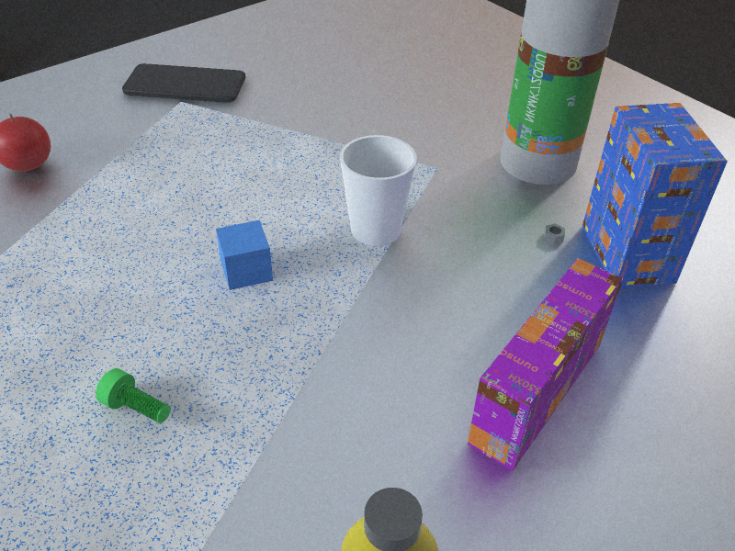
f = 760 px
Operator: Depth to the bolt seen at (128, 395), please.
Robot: About 60.2 centimetres.
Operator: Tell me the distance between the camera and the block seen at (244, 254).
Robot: About 69.6 centimetres.
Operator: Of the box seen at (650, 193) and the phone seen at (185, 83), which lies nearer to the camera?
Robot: The box.
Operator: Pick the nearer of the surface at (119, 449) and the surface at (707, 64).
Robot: The surface at (119, 449).
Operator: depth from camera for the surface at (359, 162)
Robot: About 75.8 centimetres.
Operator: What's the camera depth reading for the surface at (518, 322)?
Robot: About 69.6 centimetres.
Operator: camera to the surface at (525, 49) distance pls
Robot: About 76.8 centimetres.
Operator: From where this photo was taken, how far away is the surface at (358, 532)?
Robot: About 41.1 centimetres.
